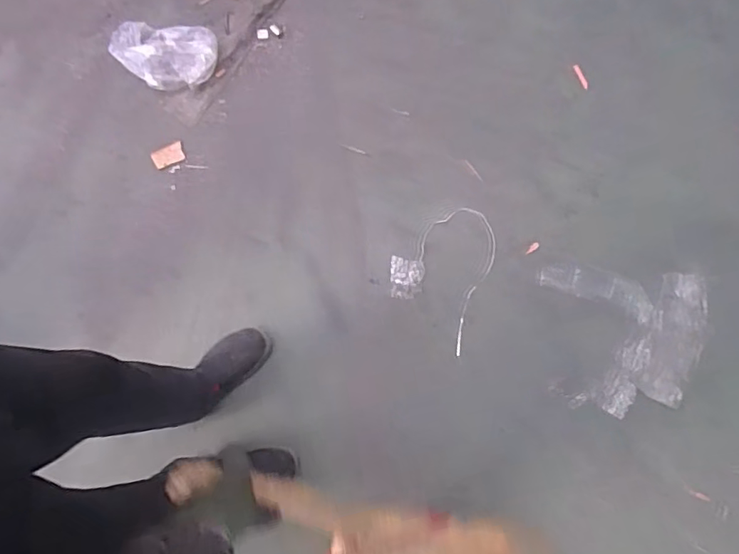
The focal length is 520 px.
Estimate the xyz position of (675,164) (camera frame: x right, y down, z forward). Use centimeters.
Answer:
(74.7, -27.5, 121.1)

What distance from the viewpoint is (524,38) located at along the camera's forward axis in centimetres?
130.9

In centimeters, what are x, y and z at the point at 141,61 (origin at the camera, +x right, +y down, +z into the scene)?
(-53.7, -51.1, 127.0)

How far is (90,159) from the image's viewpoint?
4.223 feet

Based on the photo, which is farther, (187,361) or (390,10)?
(390,10)

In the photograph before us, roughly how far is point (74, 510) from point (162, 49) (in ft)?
3.515

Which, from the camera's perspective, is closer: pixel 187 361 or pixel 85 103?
pixel 187 361

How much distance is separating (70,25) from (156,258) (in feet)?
2.171

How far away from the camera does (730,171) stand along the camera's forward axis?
3.875 ft

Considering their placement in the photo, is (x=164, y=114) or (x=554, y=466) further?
(x=164, y=114)

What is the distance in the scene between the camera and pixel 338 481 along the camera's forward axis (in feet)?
3.560

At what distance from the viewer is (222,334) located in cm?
120.0

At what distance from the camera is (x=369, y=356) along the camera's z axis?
3.862ft

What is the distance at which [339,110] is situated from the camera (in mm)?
1309

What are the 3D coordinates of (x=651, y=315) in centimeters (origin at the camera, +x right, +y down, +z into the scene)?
(64.8, 8.9, 114.5)

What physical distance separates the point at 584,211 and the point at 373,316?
1.852ft

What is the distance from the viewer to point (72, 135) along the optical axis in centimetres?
130.1

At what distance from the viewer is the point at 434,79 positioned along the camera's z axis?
4.265 feet

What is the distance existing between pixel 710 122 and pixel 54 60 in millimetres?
1646

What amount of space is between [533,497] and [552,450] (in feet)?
0.350

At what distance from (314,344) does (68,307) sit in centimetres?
54.8
